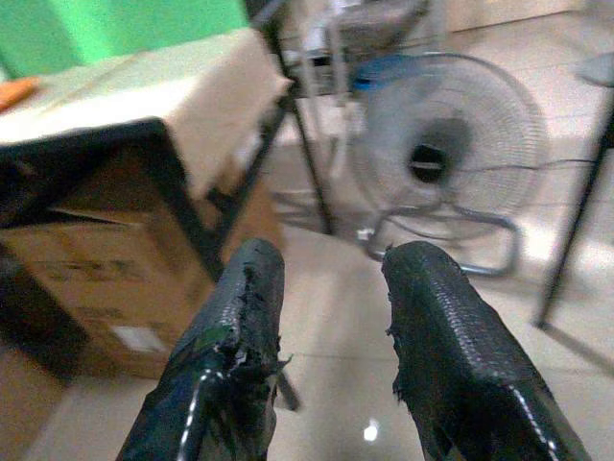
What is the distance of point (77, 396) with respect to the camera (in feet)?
3.098

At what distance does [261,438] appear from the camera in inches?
2.78

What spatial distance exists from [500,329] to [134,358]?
0.938 metres

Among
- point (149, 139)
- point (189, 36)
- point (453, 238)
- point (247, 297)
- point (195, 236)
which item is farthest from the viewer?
point (453, 238)

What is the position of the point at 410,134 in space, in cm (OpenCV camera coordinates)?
(23.7, -21.0, 88.8)

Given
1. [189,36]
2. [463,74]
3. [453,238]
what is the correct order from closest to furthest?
[189,36] < [463,74] < [453,238]

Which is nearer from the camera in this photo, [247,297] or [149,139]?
[247,297]

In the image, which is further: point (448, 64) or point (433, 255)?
point (448, 64)

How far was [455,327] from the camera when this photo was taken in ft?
0.208

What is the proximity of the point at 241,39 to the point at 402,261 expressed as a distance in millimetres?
554

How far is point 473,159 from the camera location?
0.836 m

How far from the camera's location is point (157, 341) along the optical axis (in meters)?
0.791

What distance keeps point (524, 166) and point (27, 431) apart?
1.219 meters

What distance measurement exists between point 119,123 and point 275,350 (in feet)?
1.270

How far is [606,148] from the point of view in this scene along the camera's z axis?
0.535 m

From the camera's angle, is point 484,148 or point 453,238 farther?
point 453,238

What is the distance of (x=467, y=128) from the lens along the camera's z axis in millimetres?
846

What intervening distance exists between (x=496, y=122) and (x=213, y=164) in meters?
0.615

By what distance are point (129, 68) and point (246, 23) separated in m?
0.190

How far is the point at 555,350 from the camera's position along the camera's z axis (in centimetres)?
76.1

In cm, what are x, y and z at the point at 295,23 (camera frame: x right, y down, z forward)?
(-2.6, -47.0, 89.4)

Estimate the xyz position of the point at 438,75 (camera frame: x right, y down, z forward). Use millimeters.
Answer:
(279, -319, 817)

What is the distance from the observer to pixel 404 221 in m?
1.163
